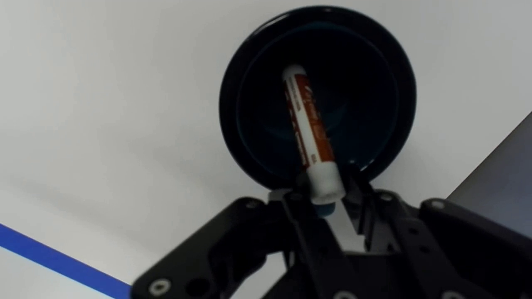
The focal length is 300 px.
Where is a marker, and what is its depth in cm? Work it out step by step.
Location: (305, 121)
Edge pixels: (296, 138), (325, 131)
Span in the image = sqrt((325 - 296)**2 + (138 - 131)**2) = 30 px
Real span ~ 1.6 cm
Distance from the camera = focal length * real span / span in the image = 300 * 1.6 / 30 = 16.0 cm
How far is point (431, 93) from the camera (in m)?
0.24
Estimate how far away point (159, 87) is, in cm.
23.7
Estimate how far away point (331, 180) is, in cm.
15.2
